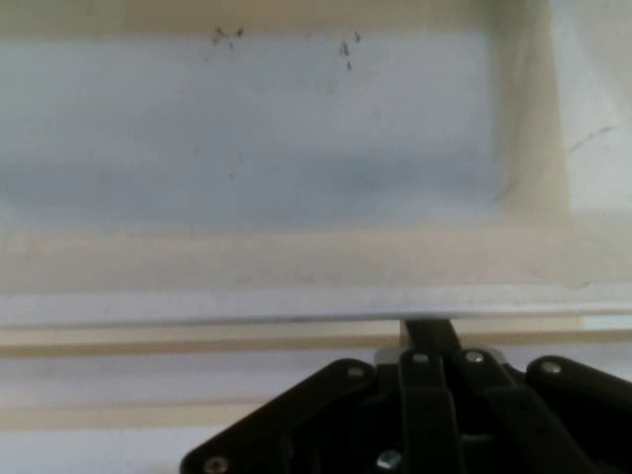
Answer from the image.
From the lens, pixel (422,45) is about 0.35 metres away.
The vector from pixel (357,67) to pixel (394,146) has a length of 0.05 metres.
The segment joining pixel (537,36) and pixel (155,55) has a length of 0.22 metres.
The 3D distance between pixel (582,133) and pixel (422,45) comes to 0.10 metres.
